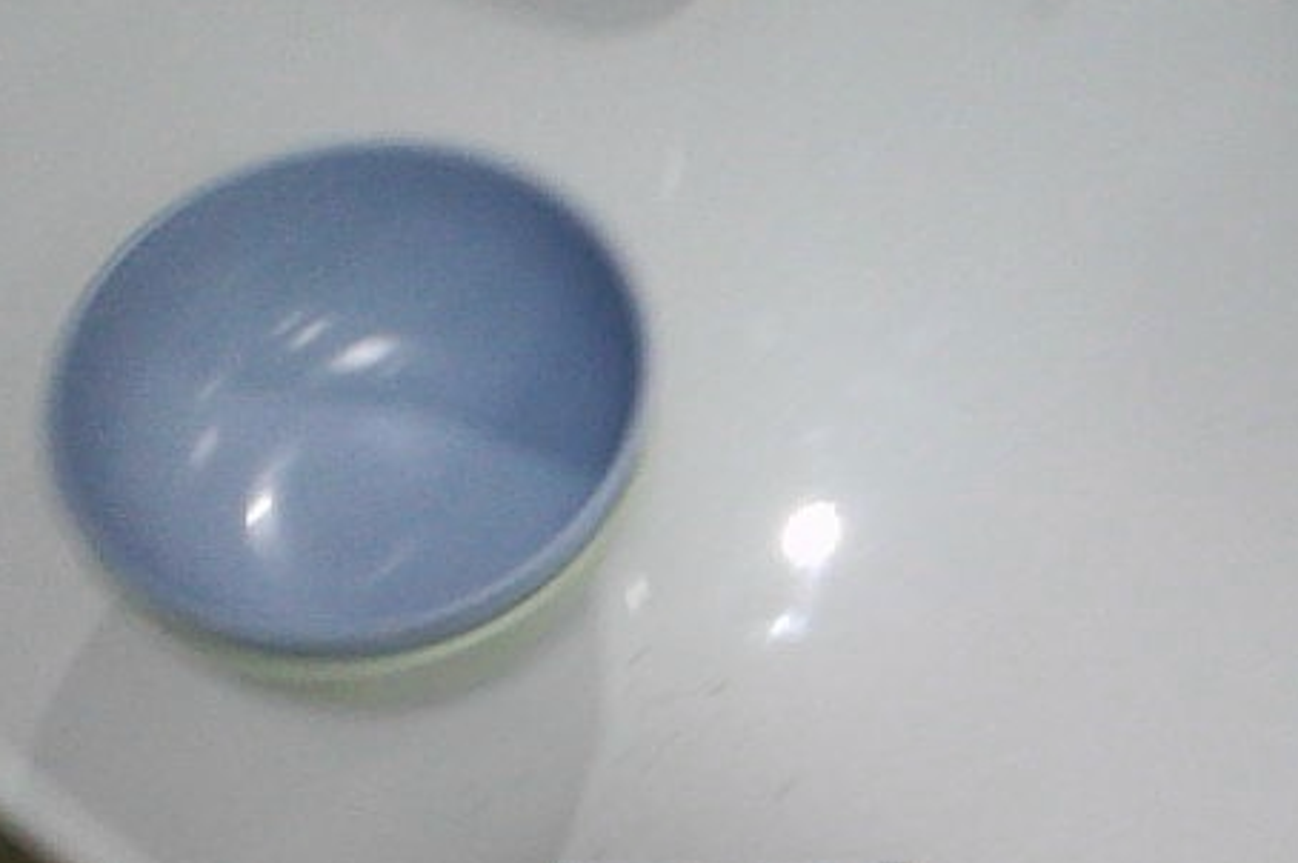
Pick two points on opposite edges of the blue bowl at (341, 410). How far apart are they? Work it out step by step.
True size ≈ 13.1 cm
Edge pixels: (50, 400), (638, 400)
Size in pixels = 638 − 50 = 588 px
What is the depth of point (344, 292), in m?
0.37
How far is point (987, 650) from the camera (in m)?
0.38
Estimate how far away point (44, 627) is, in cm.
36.6
